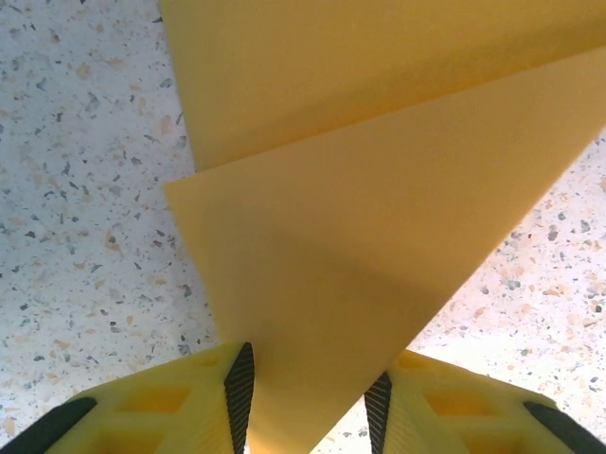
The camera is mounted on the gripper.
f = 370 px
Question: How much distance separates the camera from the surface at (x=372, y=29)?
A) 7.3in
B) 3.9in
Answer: B

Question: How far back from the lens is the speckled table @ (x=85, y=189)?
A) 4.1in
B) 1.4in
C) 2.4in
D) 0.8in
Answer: A

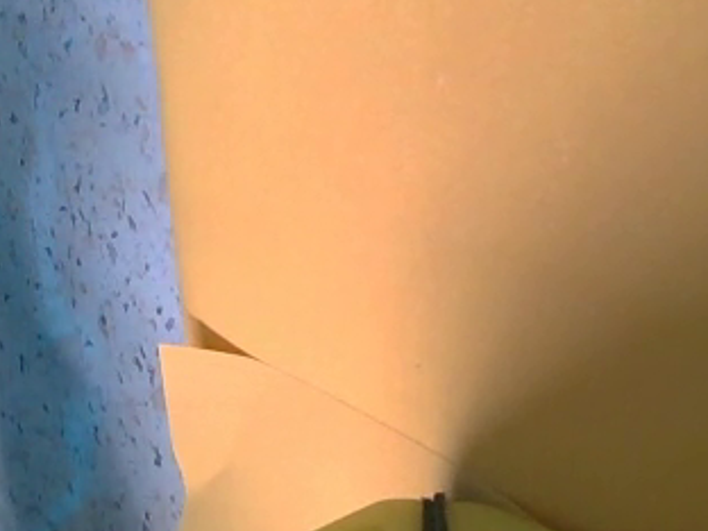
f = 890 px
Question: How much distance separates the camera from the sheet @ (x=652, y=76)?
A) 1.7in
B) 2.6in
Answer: B

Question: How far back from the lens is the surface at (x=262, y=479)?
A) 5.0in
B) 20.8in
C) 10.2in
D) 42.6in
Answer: A

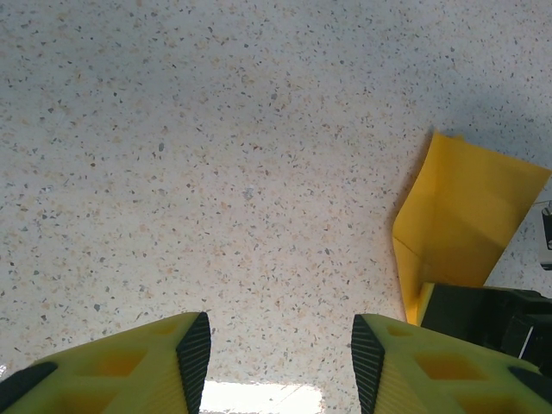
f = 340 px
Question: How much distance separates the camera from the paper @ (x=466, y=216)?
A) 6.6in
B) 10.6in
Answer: B

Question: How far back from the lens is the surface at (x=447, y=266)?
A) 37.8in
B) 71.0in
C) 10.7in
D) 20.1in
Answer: C

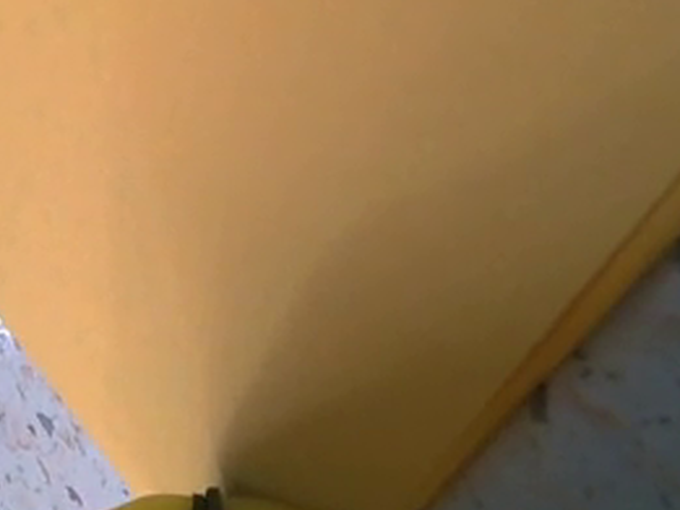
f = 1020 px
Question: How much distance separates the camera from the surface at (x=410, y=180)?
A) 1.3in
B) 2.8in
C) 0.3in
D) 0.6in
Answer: B

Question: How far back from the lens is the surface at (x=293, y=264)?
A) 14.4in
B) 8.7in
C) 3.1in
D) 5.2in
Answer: C

